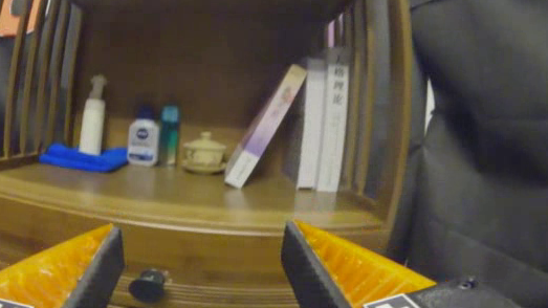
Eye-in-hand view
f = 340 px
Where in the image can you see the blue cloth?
column 84, row 158
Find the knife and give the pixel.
Not visible
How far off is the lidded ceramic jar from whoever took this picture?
Approximately 60.8 cm
